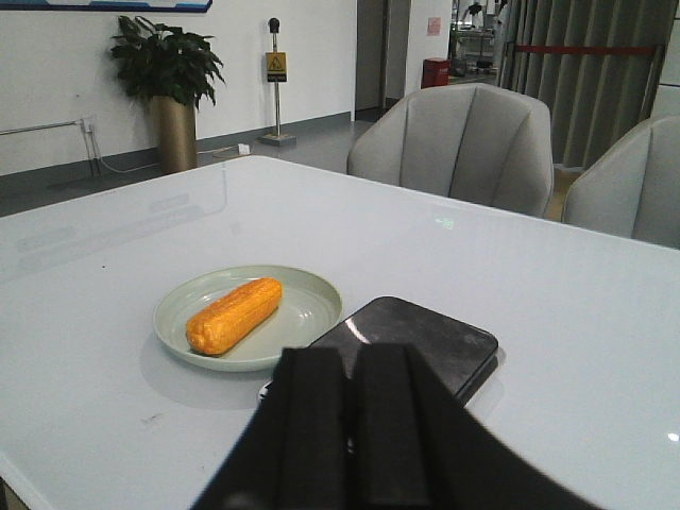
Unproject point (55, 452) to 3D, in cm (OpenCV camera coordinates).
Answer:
(-21.7, 16.2, 40.7)

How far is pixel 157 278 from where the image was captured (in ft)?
2.204

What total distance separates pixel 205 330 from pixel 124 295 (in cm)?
19.2

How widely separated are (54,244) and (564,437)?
0.698 metres

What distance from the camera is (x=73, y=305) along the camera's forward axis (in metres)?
0.607

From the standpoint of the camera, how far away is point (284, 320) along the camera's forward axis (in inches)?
22.39

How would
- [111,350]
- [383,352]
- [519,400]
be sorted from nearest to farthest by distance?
[383,352], [519,400], [111,350]

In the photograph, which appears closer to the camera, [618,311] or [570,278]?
[618,311]

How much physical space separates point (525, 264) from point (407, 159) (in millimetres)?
626

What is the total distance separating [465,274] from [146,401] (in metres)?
0.423

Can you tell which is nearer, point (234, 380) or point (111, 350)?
point (234, 380)

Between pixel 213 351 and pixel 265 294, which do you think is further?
pixel 265 294

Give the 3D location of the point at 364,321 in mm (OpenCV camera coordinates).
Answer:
(27, 77, 513)

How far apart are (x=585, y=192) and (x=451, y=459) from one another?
108.0 cm

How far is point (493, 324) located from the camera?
0.583 m

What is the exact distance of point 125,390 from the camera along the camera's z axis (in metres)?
0.475

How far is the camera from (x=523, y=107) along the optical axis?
1.172m

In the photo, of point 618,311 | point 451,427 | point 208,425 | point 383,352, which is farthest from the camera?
point 618,311

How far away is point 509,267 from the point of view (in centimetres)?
71.9

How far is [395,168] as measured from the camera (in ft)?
4.287

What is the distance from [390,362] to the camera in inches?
4.16

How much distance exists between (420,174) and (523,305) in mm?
722

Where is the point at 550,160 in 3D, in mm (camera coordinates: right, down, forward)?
(442, -169, 1087)
